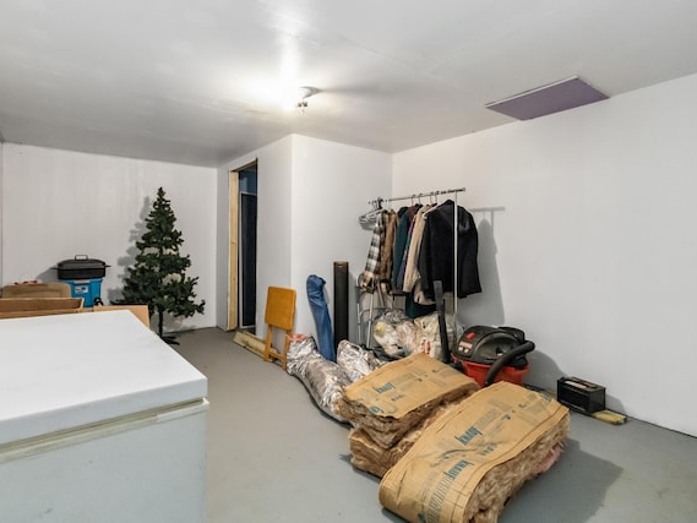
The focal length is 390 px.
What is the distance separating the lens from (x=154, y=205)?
15.3 ft

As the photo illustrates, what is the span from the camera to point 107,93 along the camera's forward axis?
2.77 m

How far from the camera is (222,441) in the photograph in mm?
2405

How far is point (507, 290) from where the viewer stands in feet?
11.7

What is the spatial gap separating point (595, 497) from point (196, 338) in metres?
4.30

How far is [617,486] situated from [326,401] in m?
1.74

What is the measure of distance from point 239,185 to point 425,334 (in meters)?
3.32

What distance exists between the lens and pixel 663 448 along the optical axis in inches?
95.9

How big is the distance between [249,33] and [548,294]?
290cm

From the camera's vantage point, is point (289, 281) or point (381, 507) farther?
point (289, 281)

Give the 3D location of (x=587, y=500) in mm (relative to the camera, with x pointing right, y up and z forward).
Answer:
(1154, -1157, 1935)

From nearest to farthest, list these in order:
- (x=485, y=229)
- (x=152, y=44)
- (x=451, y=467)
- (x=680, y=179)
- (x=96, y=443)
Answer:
1. (x=96, y=443)
2. (x=451, y=467)
3. (x=152, y=44)
4. (x=680, y=179)
5. (x=485, y=229)

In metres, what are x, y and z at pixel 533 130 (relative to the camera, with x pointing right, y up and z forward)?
(1.56, 1.11, 3.36)

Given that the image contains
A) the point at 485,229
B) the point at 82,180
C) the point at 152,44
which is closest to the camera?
the point at 152,44

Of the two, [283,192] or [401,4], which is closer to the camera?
[401,4]

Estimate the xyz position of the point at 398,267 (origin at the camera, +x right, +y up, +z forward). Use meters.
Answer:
(0.48, -0.06, 3.82)

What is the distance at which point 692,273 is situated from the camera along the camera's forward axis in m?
2.57

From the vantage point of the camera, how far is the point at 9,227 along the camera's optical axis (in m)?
4.20

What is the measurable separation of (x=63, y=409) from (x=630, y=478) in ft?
8.64

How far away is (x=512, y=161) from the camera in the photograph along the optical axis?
3.51m

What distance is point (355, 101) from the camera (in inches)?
116

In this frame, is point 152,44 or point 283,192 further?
point 283,192

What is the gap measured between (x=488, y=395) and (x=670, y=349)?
141cm
